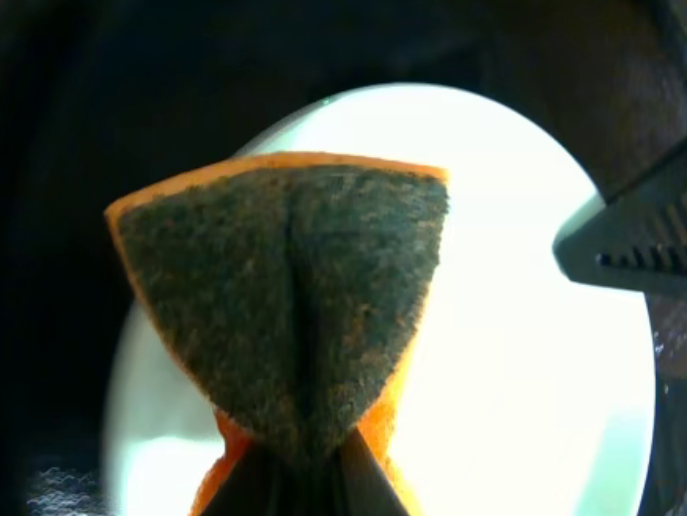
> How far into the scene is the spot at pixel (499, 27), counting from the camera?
19.2 cm.
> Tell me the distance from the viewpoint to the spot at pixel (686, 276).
16.1 cm.
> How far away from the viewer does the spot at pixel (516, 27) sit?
19.6 cm.
